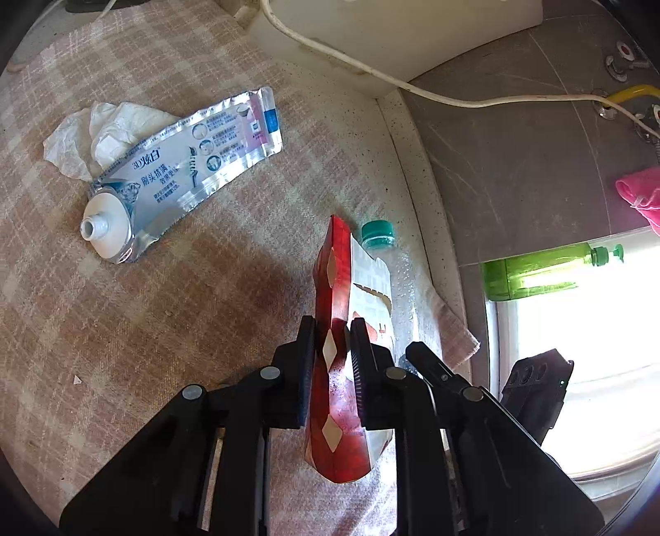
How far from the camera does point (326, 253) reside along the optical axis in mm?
132

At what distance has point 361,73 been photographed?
0.31 m

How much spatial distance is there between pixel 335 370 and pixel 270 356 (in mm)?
80

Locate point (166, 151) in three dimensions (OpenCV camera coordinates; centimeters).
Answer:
(-10.4, -6.9, 12.5)

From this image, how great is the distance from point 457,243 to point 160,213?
39.9cm

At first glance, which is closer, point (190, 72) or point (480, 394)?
point (480, 394)

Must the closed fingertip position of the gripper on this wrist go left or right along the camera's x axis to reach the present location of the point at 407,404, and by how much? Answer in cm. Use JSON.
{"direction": "right", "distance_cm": 2.2}

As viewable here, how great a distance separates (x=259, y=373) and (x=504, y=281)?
438 millimetres

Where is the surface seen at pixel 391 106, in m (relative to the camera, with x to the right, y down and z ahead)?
(0.104, -0.272, 0.378)

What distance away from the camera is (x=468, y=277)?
0.38m

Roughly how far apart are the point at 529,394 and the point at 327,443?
190mm

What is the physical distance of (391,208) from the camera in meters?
0.35

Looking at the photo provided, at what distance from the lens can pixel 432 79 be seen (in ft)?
1.05

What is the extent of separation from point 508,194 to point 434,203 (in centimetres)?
12.4

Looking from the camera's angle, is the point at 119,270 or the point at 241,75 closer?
the point at 119,270

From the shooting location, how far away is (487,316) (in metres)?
0.37

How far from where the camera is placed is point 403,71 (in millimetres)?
311

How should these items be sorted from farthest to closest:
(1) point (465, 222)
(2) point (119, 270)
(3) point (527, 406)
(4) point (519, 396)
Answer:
1. (1) point (465, 222)
2. (4) point (519, 396)
3. (3) point (527, 406)
4. (2) point (119, 270)

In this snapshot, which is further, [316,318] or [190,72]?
[190,72]

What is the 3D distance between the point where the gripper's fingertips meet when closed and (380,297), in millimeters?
34

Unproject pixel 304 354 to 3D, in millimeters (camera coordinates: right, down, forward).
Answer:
(-10, 34, 89)

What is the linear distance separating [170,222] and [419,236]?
0.36 metres

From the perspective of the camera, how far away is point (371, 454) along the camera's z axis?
9.7 centimetres

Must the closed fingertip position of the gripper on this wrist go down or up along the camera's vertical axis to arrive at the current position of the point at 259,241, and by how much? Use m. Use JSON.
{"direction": "up", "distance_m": 0.050}

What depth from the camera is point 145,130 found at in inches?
4.42

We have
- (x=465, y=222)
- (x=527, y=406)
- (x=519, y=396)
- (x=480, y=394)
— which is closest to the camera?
(x=480, y=394)

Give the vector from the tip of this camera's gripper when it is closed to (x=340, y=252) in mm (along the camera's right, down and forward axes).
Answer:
(5, -39, -1)
